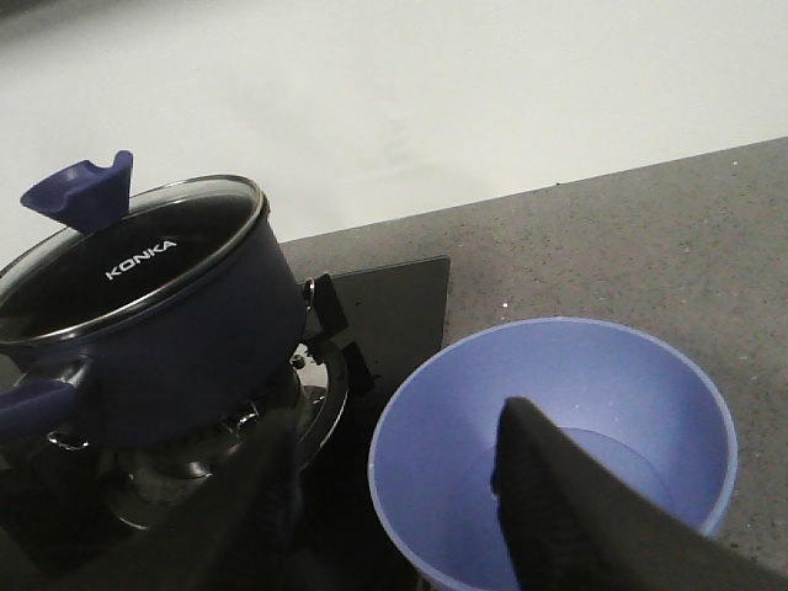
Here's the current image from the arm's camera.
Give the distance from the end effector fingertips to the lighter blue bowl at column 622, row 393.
Roughly 219 mm.

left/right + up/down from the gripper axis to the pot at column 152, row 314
117 mm left and 45 mm down.

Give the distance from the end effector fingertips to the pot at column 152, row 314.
Roughly 211 mm.

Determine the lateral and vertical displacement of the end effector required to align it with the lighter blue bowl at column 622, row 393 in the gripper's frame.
114 mm right and 88 mm down.

